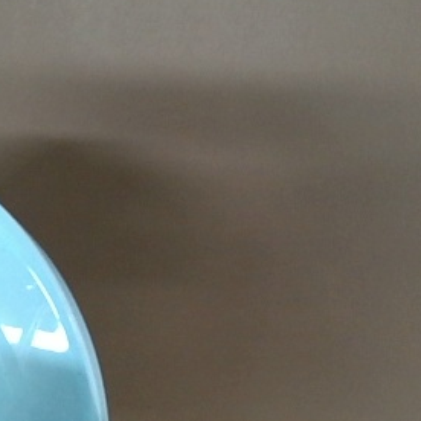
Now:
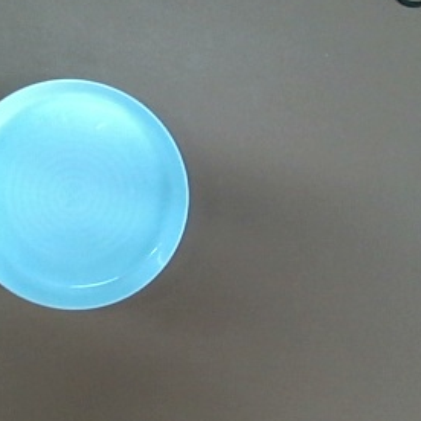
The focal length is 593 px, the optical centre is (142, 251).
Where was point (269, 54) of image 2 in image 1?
out of view
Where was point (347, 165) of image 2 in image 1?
out of view
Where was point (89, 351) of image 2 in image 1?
[137, 328]
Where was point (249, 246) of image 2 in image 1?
[321, 155]
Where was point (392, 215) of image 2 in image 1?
out of view
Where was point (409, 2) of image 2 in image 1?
out of view
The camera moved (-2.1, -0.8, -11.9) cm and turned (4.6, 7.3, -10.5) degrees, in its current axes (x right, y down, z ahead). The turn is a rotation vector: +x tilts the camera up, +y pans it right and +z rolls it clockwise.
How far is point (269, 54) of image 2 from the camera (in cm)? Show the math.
In image 1: out of view, so can't triangulate
Depth ≈ 45.6 cm
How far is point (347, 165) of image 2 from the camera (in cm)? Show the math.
In image 1: out of view, so can't triangulate
Depth ≈ 47.8 cm
